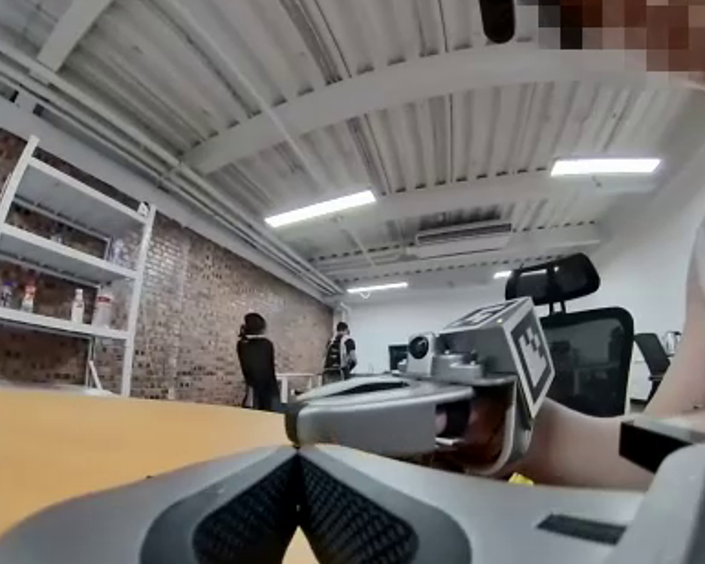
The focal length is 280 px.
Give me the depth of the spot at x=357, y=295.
17.6 feet
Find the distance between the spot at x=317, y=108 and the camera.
6.3 feet
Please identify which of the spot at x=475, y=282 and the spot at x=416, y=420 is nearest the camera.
the spot at x=416, y=420
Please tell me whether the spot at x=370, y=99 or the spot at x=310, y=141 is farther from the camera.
the spot at x=310, y=141
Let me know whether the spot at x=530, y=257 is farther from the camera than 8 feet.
yes
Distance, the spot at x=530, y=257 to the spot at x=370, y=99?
13.5 feet
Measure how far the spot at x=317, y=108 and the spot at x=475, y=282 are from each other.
13.3 feet
